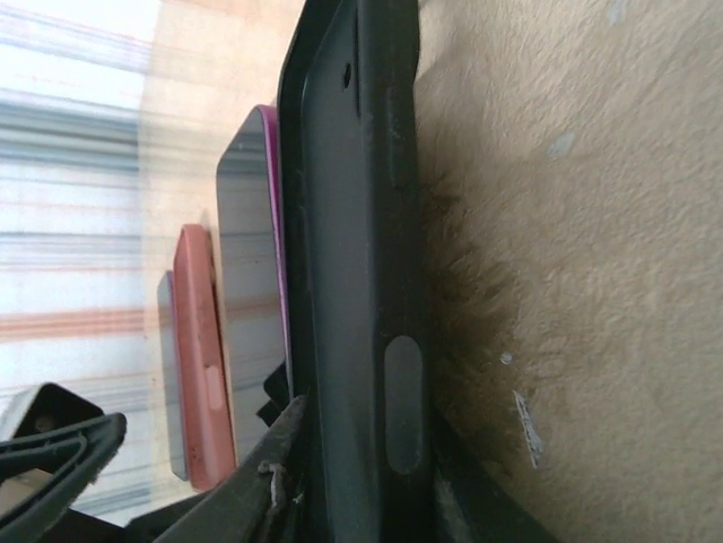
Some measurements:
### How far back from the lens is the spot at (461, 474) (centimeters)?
6.8 cm

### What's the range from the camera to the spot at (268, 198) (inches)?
5.9 in

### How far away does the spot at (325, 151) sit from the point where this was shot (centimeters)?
11.3 cm

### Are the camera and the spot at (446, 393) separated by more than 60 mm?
Yes

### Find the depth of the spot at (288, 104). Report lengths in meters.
0.130 m

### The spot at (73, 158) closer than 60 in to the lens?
Yes

